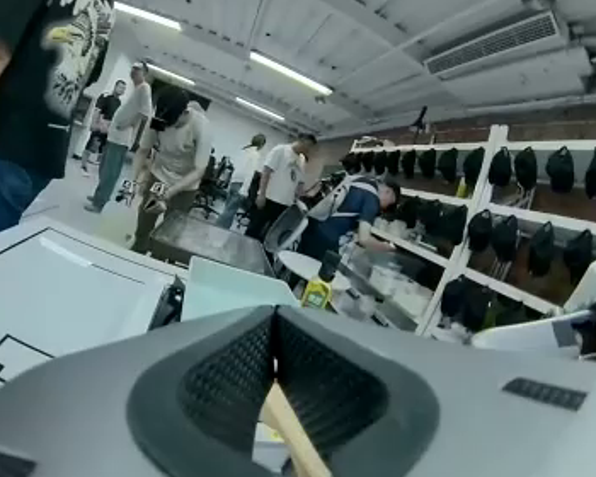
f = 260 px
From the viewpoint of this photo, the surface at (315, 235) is 1.94 m away.
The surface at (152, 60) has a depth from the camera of 3.52 m.
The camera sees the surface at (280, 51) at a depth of 3.07 m.
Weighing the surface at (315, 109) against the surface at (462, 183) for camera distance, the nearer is the surface at (462, 183).
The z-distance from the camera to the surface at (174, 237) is 1.13 m.
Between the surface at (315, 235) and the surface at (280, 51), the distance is 2.89 m.
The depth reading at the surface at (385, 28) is 1.81 m.
